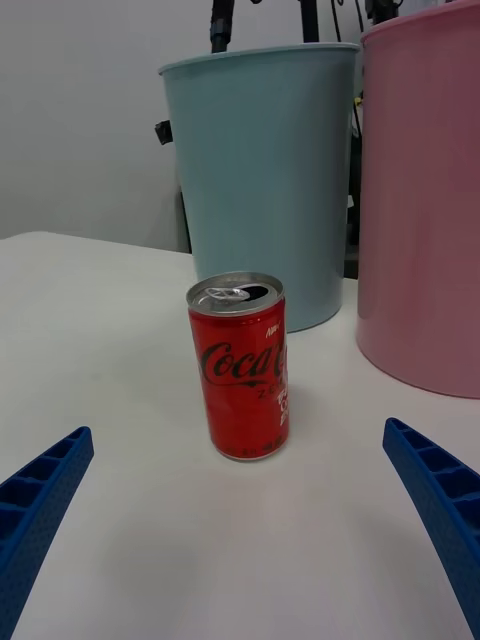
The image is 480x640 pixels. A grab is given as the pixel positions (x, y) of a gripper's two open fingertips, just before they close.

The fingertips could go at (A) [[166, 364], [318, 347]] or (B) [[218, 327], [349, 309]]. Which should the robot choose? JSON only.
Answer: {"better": "A", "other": "finger_hits_object"}

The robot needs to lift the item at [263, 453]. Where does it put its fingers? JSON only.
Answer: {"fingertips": [[174, 346], [304, 332]]}

